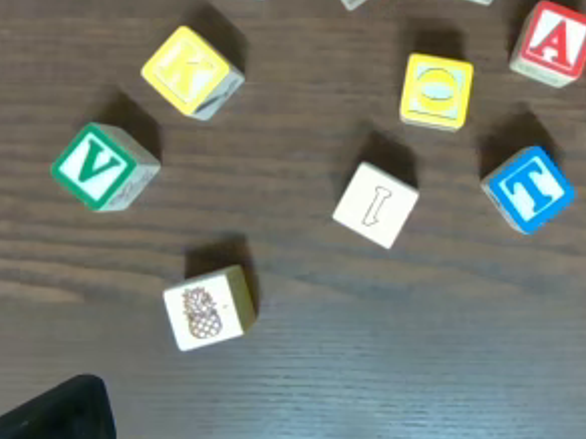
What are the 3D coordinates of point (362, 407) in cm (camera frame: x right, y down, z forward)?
(3.6, 9.5, 33.3)

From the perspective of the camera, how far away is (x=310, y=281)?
333mm

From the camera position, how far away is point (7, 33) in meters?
0.350

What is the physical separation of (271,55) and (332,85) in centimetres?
3.4

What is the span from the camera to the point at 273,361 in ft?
1.111

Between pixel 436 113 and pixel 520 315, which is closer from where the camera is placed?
pixel 436 113

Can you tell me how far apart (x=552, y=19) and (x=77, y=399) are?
0.259m

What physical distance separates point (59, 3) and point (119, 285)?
14.5 centimetres

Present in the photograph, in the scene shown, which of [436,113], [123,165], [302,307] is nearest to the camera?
[436,113]

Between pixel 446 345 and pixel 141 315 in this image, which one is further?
pixel 141 315

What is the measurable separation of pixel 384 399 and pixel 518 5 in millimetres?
210

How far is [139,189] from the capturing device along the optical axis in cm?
33.9

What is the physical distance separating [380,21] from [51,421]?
0.271 meters

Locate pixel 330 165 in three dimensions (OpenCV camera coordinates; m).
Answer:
(0.020, -0.027, 0.328)

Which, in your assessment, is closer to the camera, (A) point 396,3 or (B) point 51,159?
(A) point 396,3

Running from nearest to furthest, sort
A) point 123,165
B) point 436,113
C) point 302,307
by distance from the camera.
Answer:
1. point 436,113
2. point 123,165
3. point 302,307

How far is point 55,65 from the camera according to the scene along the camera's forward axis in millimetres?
347

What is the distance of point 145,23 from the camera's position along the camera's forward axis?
33.9 centimetres

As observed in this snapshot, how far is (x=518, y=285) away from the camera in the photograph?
0.316m

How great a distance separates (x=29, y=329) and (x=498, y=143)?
0.254 metres

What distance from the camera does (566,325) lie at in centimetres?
31.3

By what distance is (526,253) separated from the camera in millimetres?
314

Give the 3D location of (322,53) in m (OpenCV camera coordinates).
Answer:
(0.015, -0.083, 0.325)
